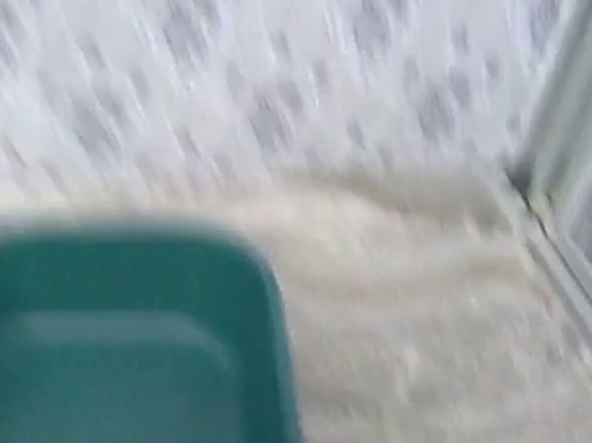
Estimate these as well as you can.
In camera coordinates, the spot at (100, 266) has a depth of 373 mm.
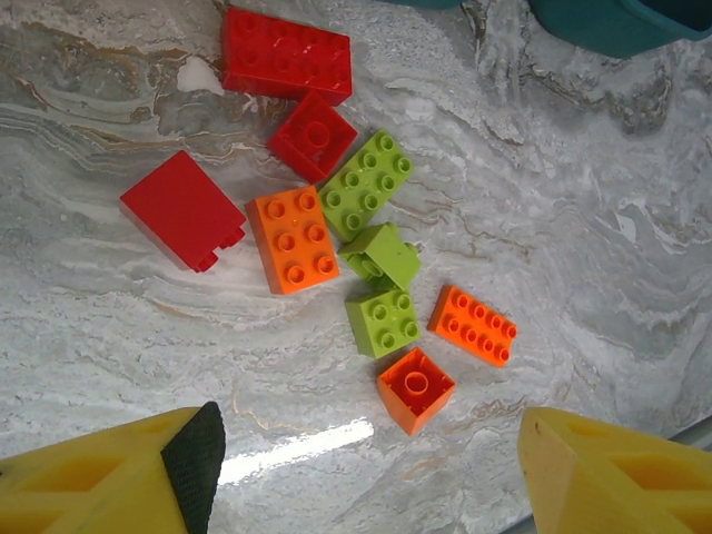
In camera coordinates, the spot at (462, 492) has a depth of 283 mm.
